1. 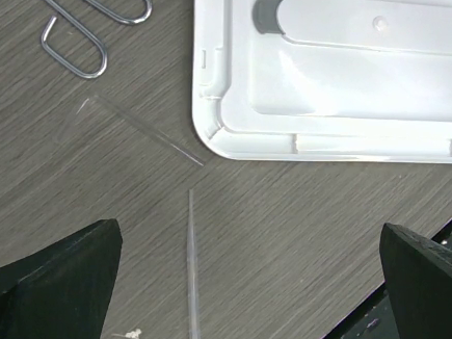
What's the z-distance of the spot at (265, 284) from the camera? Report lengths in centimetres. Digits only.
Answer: 33.9
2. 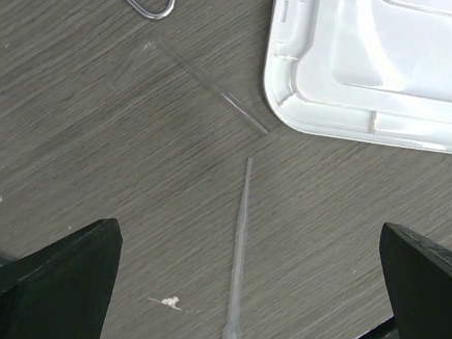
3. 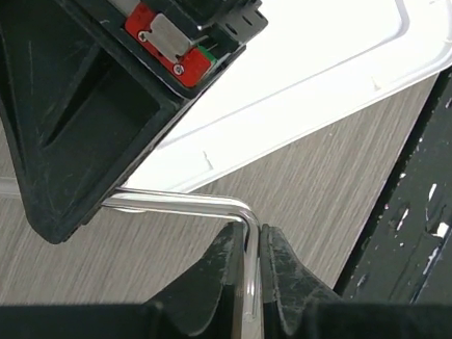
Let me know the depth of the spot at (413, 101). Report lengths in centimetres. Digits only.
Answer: 33.6
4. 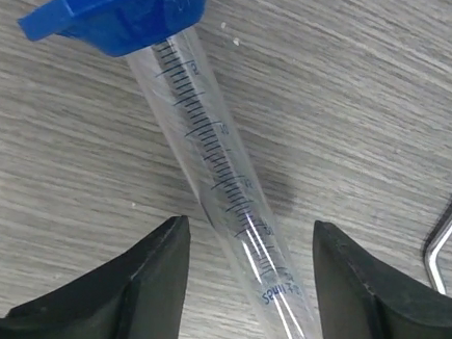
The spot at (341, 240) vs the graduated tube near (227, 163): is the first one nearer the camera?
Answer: yes
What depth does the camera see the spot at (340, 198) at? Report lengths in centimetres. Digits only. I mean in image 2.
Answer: 30.4
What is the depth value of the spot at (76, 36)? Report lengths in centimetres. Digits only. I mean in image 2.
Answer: 28.0
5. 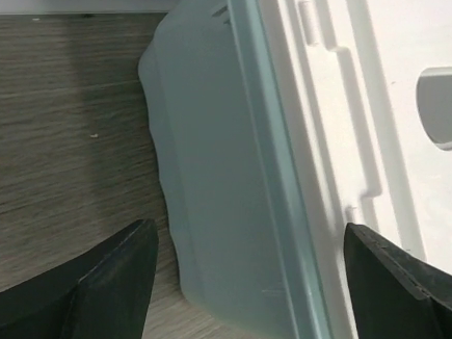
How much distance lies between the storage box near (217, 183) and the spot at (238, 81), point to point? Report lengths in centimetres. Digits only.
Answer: 5.3
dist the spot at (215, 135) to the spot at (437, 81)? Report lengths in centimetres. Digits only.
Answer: 10.4
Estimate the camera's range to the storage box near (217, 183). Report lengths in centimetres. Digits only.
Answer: 21.3
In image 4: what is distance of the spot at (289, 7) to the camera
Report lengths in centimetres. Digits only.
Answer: 14.7
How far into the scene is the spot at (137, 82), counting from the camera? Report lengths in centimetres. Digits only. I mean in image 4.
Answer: 14.6
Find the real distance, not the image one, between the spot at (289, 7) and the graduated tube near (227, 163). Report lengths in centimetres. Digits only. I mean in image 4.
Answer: 5.6
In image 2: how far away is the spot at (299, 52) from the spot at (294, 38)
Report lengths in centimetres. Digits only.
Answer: 0.9
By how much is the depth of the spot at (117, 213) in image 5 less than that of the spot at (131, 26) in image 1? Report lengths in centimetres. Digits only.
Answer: 5.6
